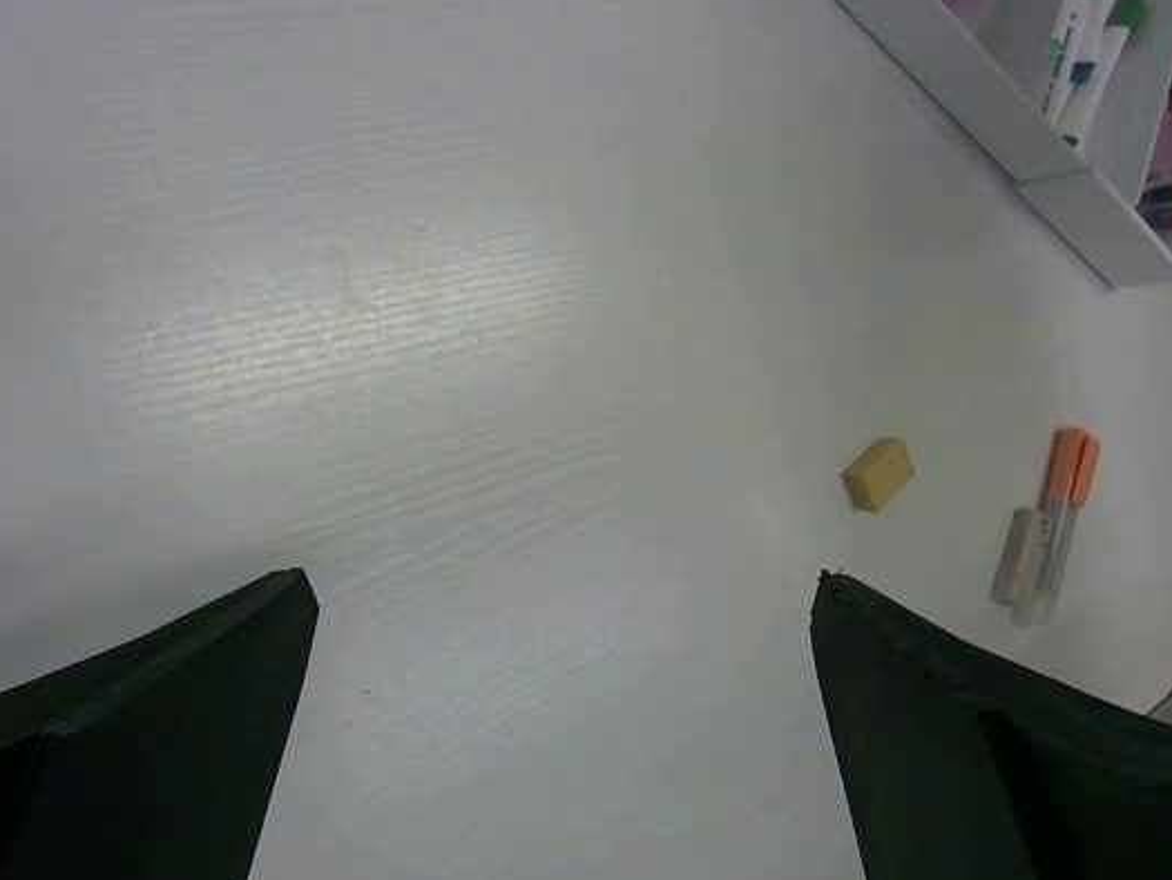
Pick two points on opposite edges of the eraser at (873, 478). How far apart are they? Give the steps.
Actual size ~ 4.0 cm
Edge pixels: (850, 502), (907, 445)
Apparent size = sqrt((907 - 850)**2 + (502 - 445)**2) = 81 px
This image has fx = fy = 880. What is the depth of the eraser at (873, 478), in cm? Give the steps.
Depth = focal length * actual size / apparent size = 880 * 4.0 / 81 = 43.5 cm
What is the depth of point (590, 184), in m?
0.324
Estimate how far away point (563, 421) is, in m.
0.325
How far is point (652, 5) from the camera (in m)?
0.334
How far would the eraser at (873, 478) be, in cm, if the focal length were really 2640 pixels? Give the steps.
Depth = focal length * actual size / apparent size = 2640 * 4.0 / 81 = 130.4 cm
